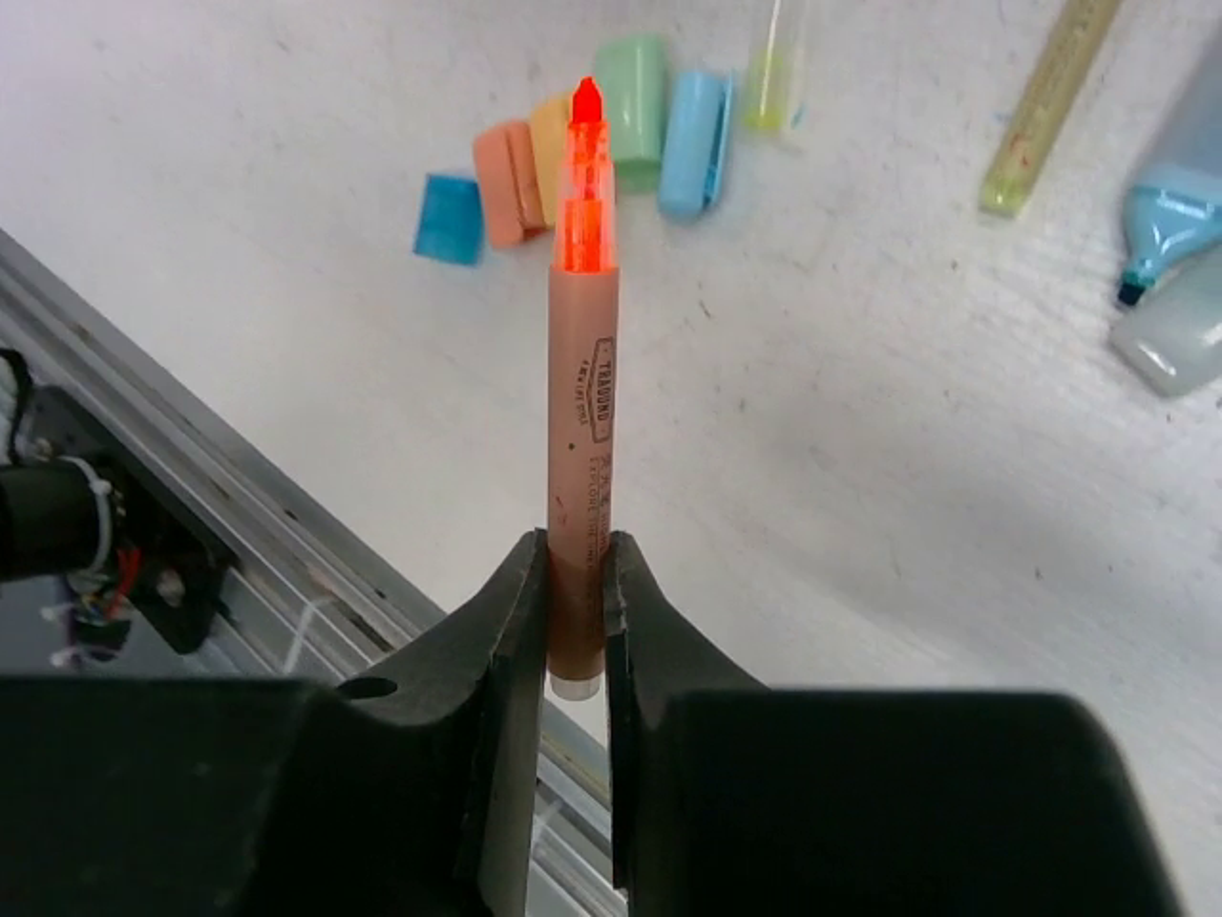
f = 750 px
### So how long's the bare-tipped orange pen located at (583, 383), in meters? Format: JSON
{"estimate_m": 0.106}

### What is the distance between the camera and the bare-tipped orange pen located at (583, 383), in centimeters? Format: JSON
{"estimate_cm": 12.1}

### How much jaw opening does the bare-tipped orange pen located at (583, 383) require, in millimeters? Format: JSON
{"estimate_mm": 11}

